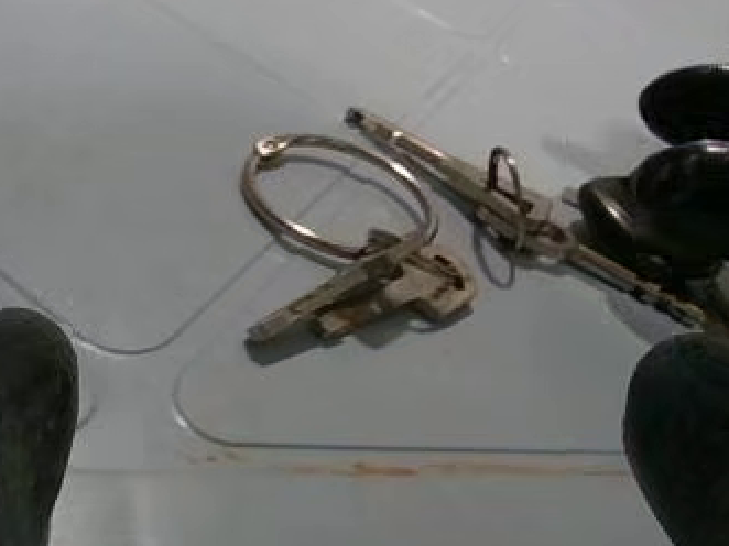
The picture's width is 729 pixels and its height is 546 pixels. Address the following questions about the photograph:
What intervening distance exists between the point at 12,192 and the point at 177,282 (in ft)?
0.113

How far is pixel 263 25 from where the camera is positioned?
0.842ft

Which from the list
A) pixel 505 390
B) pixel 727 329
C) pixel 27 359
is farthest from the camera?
pixel 727 329

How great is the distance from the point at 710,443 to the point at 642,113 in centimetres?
16.4

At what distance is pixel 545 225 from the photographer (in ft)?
0.678

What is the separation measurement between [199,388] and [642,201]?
0.117 metres

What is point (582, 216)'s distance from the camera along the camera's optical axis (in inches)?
8.81

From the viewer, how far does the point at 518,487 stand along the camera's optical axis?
0.452 ft

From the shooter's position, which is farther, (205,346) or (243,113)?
(243,113)

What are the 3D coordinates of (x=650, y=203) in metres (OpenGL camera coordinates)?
(0.061, 0.015, -0.198)

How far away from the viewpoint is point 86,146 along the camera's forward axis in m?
0.173

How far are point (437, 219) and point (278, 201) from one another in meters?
0.036

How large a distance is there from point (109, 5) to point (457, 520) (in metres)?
0.169

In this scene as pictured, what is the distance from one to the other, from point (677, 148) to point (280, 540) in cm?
12.6

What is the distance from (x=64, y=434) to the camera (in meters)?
0.095

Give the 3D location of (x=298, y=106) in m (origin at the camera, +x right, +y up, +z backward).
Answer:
(-0.016, 0.041, -0.219)

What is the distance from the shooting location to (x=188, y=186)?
174 mm

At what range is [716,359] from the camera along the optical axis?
9.5 centimetres

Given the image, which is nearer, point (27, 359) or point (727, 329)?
point (27, 359)

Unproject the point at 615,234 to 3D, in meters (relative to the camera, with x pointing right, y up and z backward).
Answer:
(0.058, 0.009, -0.214)

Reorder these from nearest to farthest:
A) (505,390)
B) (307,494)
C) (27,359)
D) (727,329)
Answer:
(27,359) < (307,494) < (505,390) < (727,329)

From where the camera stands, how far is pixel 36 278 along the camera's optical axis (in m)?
0.138
